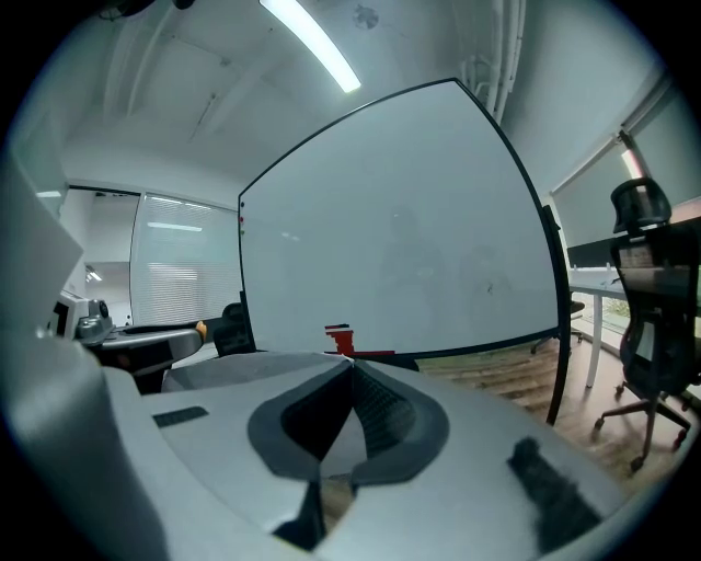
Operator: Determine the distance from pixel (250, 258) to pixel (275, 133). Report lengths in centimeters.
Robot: Close to 260.4 cm.
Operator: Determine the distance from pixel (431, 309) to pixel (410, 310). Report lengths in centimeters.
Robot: Close to 5.5 cm.
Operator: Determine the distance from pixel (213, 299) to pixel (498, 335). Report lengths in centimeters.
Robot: Close to 228.5 cm.
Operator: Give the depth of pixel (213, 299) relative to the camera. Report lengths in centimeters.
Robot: It's about 152.7 cm away.
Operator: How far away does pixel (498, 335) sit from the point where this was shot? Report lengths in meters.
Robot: 0.325 m.
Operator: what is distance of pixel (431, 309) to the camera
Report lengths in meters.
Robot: Roughly 0.404 m.
